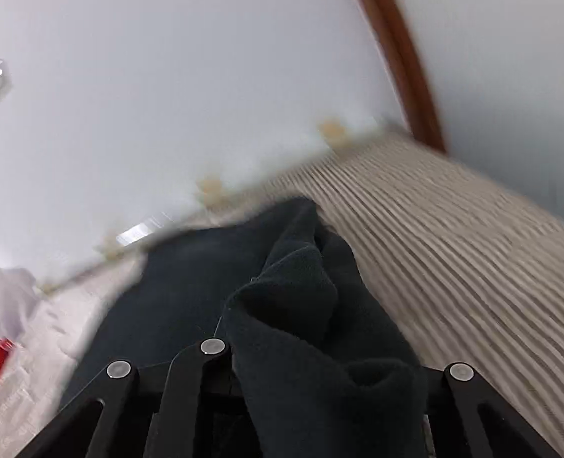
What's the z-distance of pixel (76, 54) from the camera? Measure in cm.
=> about 45.6 cm
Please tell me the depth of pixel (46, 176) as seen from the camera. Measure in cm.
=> about 55.3 cm
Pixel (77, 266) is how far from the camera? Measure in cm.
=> about 60.3 cm
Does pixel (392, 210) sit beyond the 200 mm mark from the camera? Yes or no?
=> yes
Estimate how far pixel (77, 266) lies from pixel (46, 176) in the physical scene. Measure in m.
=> about 0.221 m
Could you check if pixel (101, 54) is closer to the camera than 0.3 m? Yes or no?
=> no
